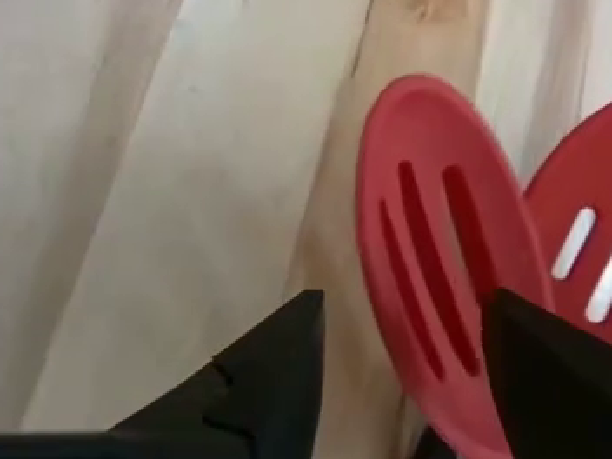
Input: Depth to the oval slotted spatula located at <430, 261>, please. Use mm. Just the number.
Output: 118
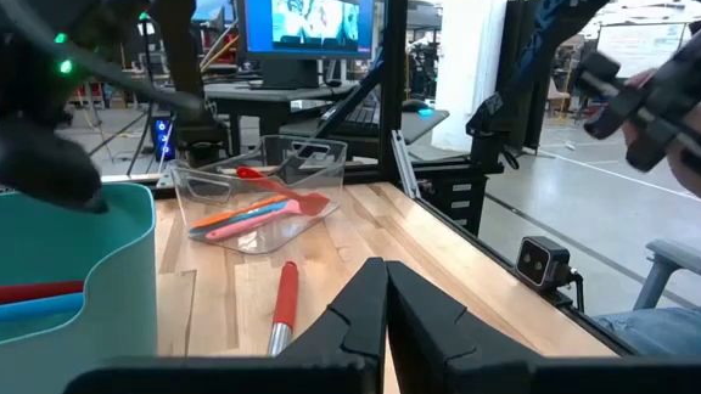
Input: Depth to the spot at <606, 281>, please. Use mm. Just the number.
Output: 1994
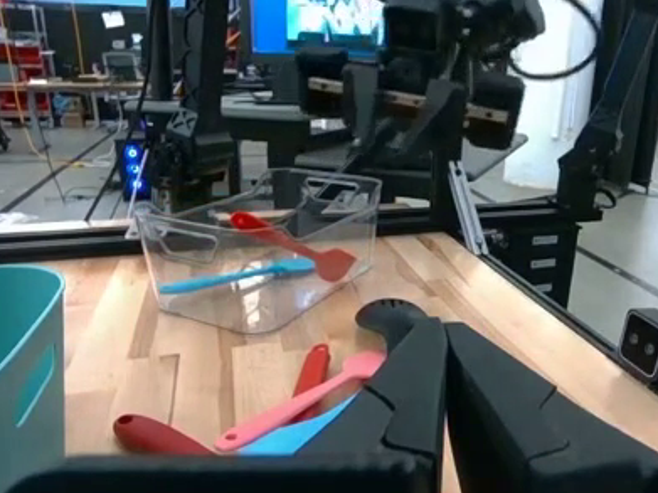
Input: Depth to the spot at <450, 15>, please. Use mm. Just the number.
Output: 411
